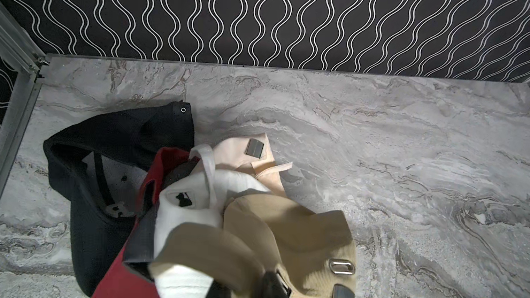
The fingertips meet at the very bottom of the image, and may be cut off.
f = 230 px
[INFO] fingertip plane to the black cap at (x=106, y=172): 0.258 meters
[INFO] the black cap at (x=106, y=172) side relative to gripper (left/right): left
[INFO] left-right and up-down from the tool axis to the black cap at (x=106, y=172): left 0.224 meters; down 0.107 meters
